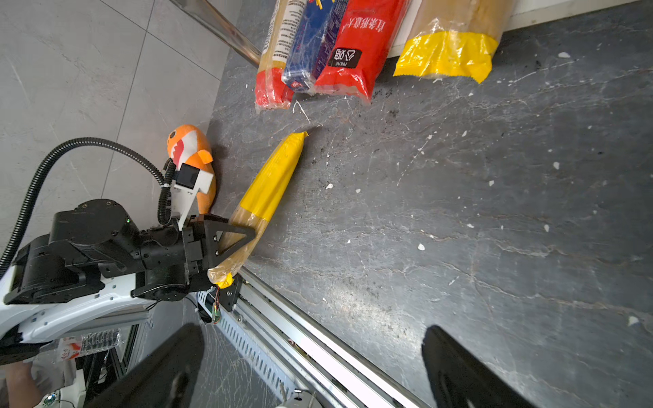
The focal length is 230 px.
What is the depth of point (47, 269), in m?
0.27
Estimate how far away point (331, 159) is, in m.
0.38
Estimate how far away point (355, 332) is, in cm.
30.9
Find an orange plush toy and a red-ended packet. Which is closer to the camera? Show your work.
Orange plush toy: pixel (189, 149), depth ≈ 55.0 cm
Red-ended packet: pixel (372, 17), depth ≈ 24.8 cm
Compare the depths: 24.8 < 55.0
Closer to the camera: red-ended packet
